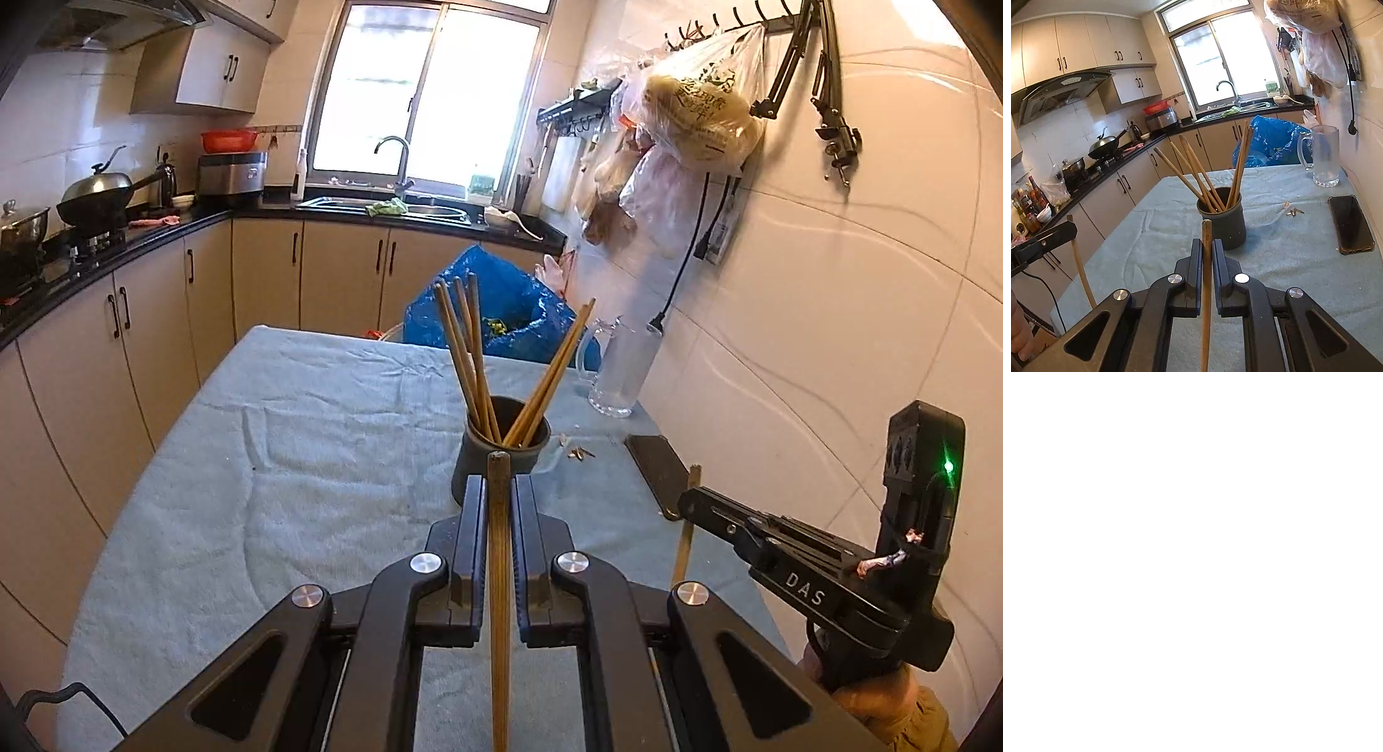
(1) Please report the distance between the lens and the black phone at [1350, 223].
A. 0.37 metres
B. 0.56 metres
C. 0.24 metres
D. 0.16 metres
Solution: C
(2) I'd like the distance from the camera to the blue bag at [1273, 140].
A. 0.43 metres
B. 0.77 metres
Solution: B
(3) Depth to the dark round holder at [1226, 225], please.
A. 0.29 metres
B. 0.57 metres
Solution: A
